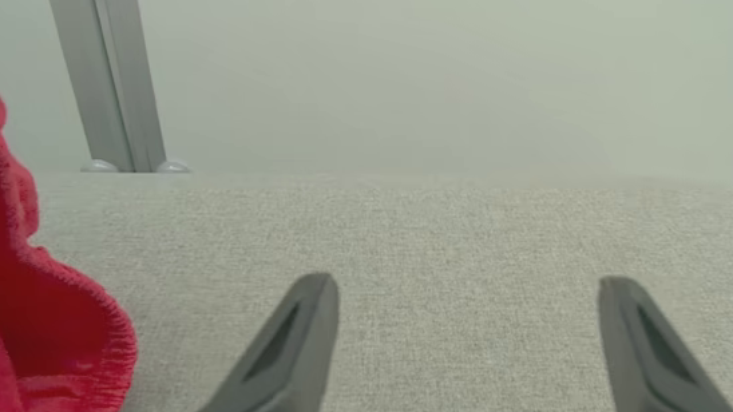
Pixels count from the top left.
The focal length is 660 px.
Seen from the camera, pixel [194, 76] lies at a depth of 0.71 m.
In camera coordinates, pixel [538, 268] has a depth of 0.33 m.
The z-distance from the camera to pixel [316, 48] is 0.70 m.
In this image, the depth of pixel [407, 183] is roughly 0.43 m.
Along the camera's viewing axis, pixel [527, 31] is 0.69 m out.
